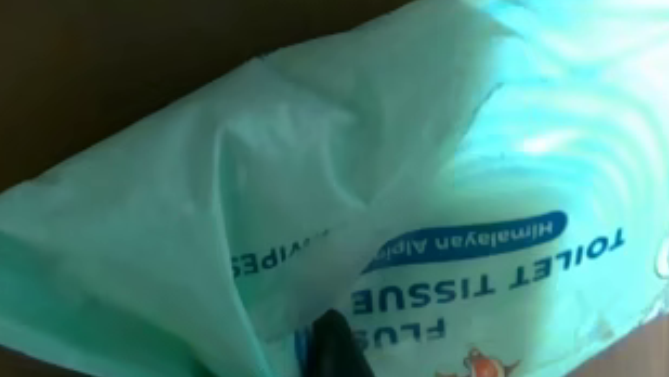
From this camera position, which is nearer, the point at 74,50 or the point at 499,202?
the point at 74,50

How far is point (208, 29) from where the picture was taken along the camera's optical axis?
91 mm

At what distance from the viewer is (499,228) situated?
108mm

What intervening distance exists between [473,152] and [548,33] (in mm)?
22

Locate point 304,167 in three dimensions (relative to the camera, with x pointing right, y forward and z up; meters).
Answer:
(-0.004, 0.087, 0.003)

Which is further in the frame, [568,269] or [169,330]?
[568,269]

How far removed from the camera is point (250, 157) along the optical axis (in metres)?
0.083

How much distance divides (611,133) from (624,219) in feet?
0.049

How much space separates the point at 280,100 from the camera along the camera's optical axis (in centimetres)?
8.7

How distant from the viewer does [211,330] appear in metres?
0.078

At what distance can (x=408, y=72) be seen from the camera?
9.5 centimetres

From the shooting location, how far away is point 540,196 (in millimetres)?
110

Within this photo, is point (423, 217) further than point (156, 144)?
Yes

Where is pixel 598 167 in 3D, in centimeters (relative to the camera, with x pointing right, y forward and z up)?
(4.1, 11.6, 0.4)

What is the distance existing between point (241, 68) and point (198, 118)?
0.038 ft

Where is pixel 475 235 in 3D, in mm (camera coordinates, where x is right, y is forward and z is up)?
(20, 106, -6)

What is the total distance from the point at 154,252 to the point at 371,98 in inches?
1.39

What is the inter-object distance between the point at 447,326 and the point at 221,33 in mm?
54

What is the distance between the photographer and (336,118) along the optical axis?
9.0 cm

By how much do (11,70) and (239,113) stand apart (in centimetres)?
2.7

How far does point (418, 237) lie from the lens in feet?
0.337
